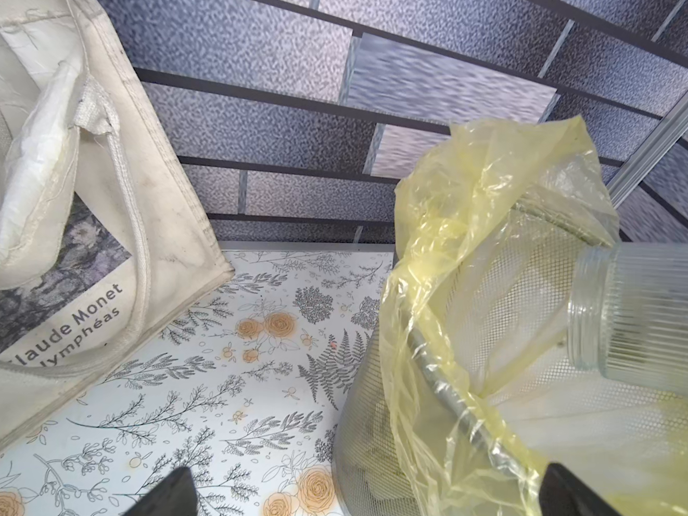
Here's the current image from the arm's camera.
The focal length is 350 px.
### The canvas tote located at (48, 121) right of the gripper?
Nope.

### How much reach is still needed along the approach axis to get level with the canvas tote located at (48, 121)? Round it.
0.22 m.

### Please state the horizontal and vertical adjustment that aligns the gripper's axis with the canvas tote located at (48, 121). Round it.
0.23 m to the left, then 0.07 m up.

